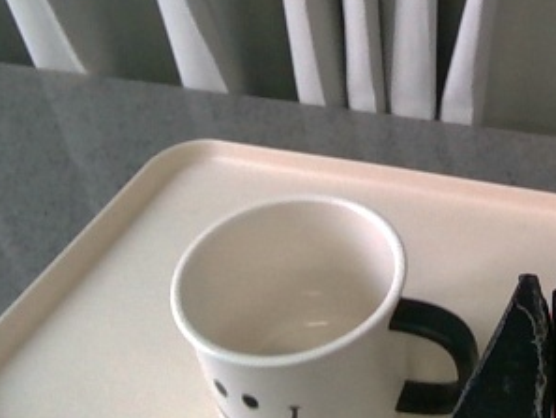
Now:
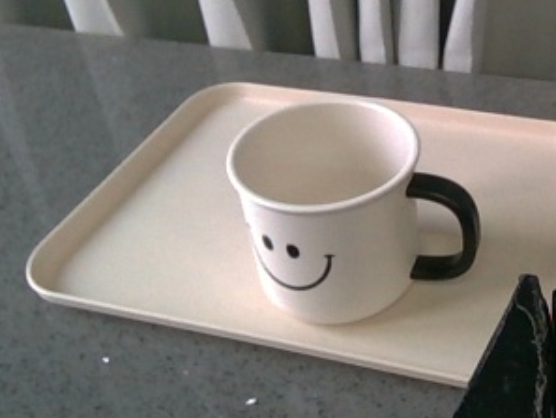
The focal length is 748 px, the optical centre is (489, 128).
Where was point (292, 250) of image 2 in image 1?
[250, 400]
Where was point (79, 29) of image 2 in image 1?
[38, 65]
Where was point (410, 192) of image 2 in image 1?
[395, 325]
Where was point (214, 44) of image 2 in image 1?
[187, 85]
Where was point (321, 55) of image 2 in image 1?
[304, 101]
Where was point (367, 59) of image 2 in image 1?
[356, 106]
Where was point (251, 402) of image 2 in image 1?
out of view
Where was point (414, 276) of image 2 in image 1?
[401, 409]
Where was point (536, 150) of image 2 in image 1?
[545, 228]
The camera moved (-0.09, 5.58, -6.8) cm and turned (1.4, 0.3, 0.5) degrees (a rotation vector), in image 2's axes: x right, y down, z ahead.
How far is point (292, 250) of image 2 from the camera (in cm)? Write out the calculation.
Same point in image 1: (250, 400)
Lens distortion: small
Without the rotation = (250, 400) rotated by (-1.4, -0.3, -0.5) degrees = (246, 423)
Shift in y = 423 - 250 = 173 px
Pixels from centre = 423 - 128 = 295 px
Depth = (focal length * move down - pixels from centre * move ahead) / shift = (748 * 5.58 - 295 * (-6.8)) / 173 = (4173.84 - (-2006)) / 173 = 6179.84 / 173 = 35.7 cm
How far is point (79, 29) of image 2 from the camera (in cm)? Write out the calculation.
Same point in image 1: (38, 65)
Lens distortion: small
Without the rotation = (38, 65) rotated by (-1.4, -0.3, -0.5) degrees = (33, 87)
Shift in y = 87 - 29 = 58 px
Pixels from centre = 87 - 128 = -41 px
Depth = (focal length * move down - pixels from centre * move ahead) / shift = (748 * 5.58 - (-41) * (-6.8)) / 58 = (4173.84 - 278.8) / 58 = 3895.04 / 58 = 67.2 cm
